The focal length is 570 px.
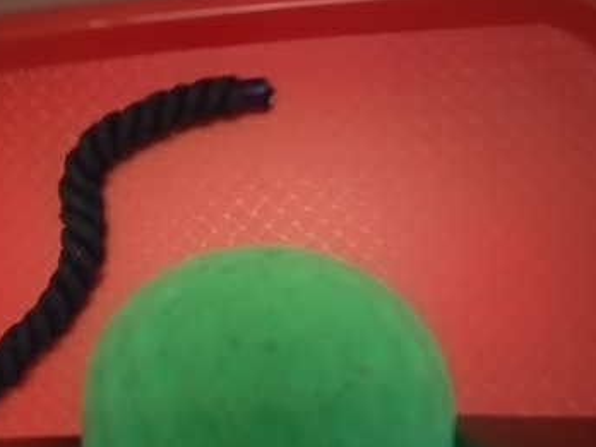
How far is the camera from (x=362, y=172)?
9.59 inches

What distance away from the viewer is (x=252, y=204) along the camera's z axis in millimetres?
238

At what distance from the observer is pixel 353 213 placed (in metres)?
0.241

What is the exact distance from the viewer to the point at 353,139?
0.245 meters

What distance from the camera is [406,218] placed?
0.242 meters

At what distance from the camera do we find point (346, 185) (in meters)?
0.242

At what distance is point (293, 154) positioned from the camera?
0.242 meters
